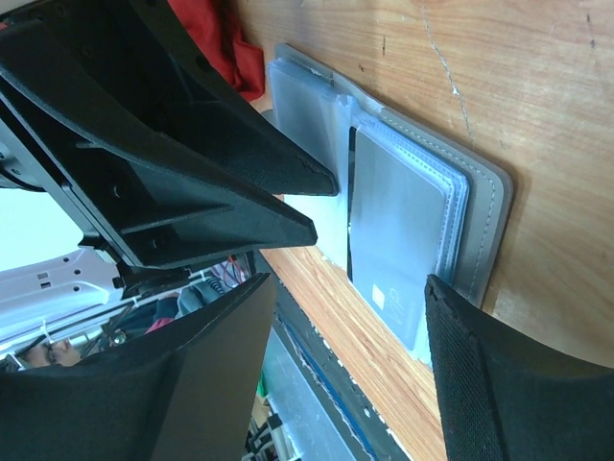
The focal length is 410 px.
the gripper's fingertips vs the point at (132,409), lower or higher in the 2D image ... Higher
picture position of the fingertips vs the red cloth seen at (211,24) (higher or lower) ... Lower
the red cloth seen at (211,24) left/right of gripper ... Left
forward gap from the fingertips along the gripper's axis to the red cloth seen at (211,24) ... 17.5 centimeters
